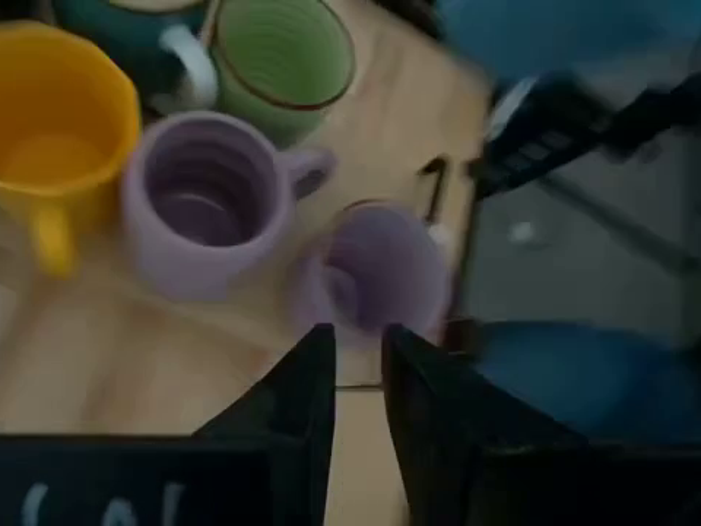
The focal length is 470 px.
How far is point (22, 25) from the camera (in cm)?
22.9
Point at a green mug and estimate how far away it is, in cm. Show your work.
Pixel: (284, 54)
Edge pixels: (216, 73), (354, 73)
Size in the image = 354 - 216 = 138 px
Real size: about 8.6 cm
Depth = focal length * real size / size in the image = 470 * 8.6 / 138 = 29.3 cm
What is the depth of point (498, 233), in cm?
224.8
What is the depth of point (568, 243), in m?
2.459
